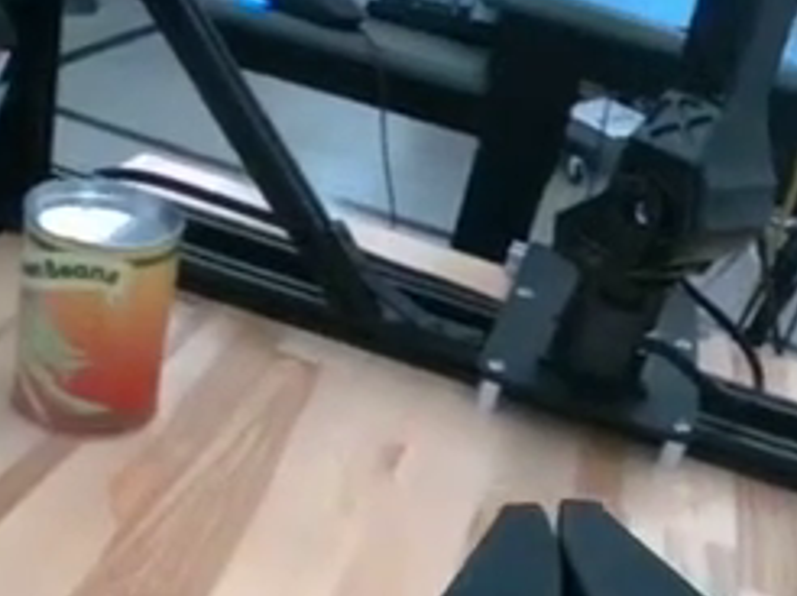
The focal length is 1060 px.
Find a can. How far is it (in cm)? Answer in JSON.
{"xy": [102, 225], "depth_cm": 44.9}
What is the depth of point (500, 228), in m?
1.064
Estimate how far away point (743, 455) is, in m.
0.596
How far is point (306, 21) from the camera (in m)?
0.988
